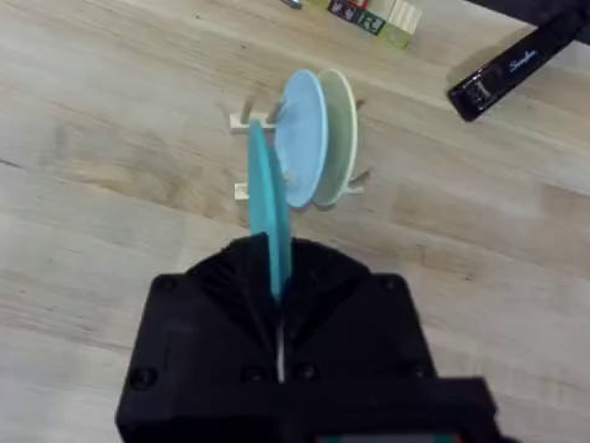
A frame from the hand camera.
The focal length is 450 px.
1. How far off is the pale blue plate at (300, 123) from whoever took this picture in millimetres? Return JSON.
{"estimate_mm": 375}
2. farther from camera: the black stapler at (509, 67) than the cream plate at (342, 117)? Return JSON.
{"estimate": true}
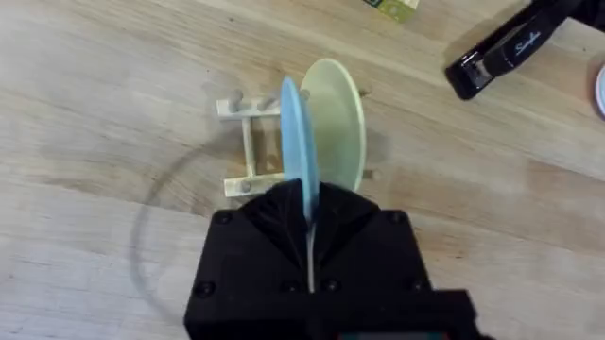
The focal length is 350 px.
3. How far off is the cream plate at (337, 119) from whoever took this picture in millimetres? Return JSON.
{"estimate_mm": 233}
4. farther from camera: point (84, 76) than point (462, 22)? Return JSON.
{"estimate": false}
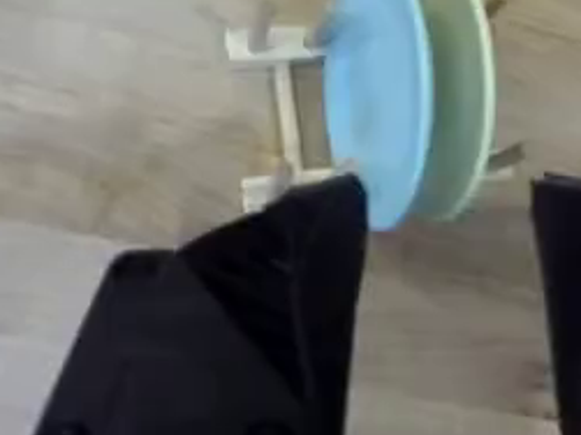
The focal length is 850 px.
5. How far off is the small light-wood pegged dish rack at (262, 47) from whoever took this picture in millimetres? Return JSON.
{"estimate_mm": 379}
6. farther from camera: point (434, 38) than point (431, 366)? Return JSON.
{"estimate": false}
